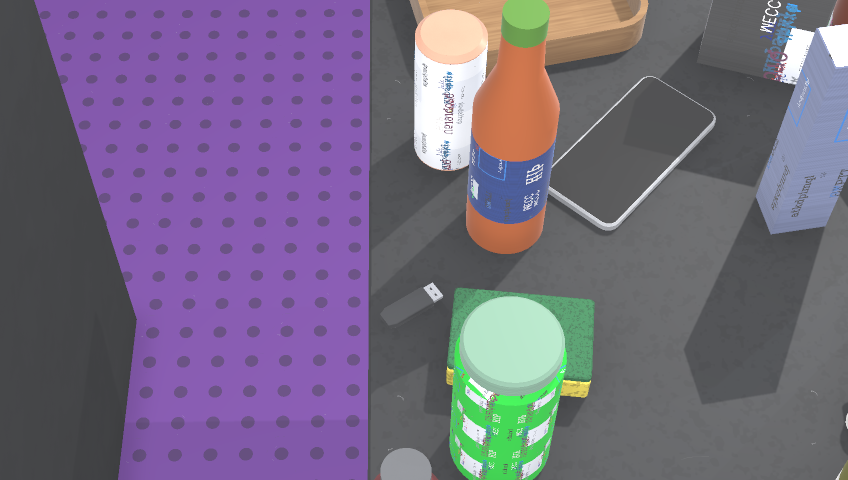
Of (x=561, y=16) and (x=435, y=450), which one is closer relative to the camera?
(x=435, y=450)

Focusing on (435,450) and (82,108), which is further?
(82,108)

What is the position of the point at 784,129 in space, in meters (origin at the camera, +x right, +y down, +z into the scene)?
(0.262, -0.080, 0.982)

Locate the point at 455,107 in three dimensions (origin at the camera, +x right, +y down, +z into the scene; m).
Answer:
(0.023, -0.098, 1.003)

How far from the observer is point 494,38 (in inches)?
45.19

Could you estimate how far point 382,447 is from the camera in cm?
93.6

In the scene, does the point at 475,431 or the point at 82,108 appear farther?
the point at 82,108

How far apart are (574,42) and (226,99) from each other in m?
1.12

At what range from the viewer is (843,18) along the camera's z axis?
3.630ft

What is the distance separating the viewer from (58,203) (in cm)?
148.1

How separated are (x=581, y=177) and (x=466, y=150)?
93mm

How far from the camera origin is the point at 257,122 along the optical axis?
6.959 feet

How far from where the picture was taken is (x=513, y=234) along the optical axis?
1.01 m

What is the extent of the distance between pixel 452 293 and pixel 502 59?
205 millimetres

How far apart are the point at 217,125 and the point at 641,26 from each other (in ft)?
3.62

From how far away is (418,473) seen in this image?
78.7cm

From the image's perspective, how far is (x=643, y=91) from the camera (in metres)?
1.11
